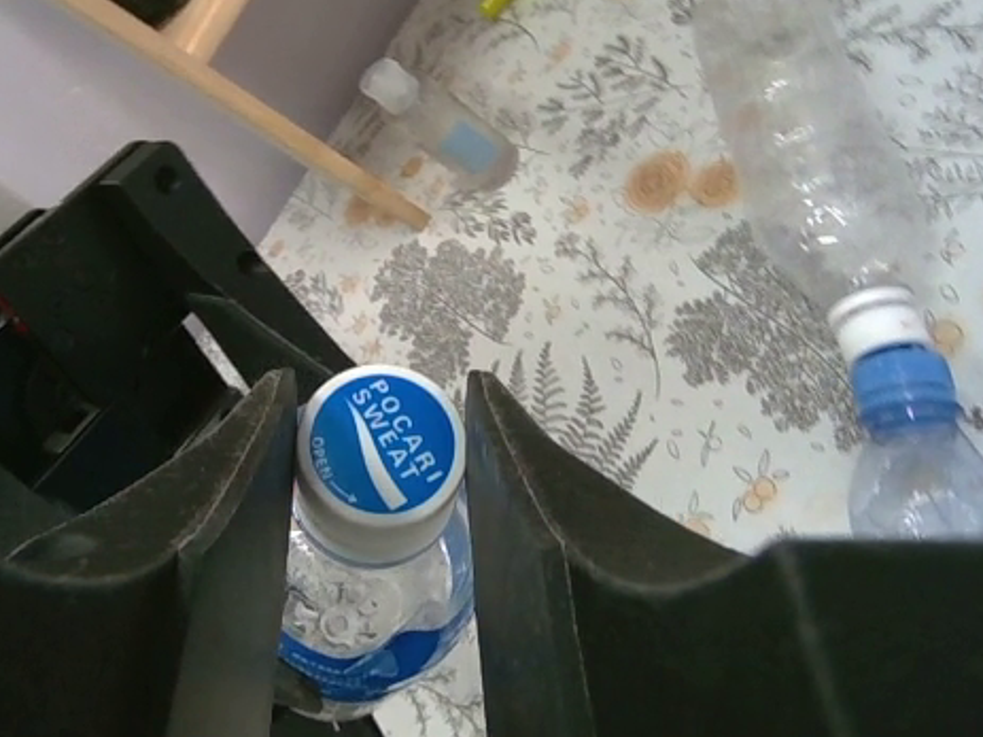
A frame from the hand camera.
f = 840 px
The small bottle at (449,132) — real length?
Answer:
11.9 centimeters.
Set the gripper width for the small bottle at (449,132): how wide is it?
Answer:
3.6 centimeters.
From the small bottle at (449,132), how far is the white cap at (880,317)?
Answer:
29.0 centimeters.
